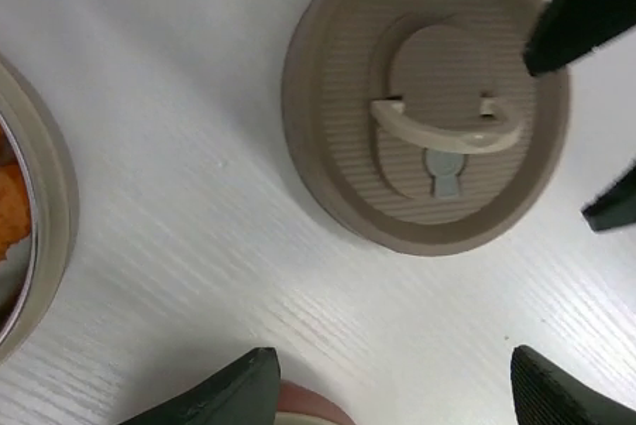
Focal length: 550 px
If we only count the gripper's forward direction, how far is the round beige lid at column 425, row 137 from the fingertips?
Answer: 0.080 metres.
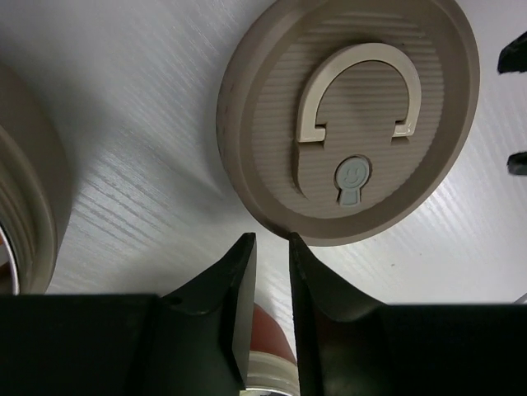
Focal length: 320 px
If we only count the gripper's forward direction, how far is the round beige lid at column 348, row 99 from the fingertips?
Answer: 0.029 metres.
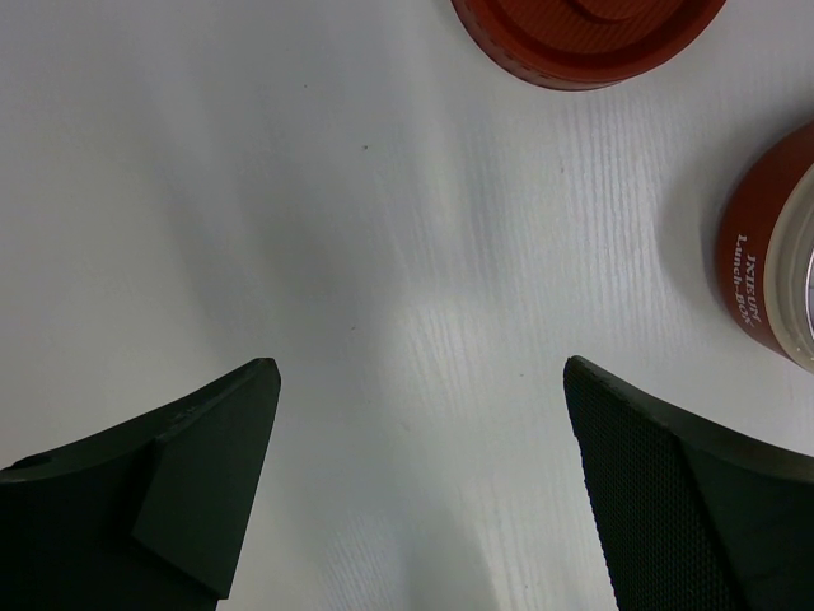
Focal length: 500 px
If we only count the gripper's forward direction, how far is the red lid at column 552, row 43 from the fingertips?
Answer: 0.119 metres.
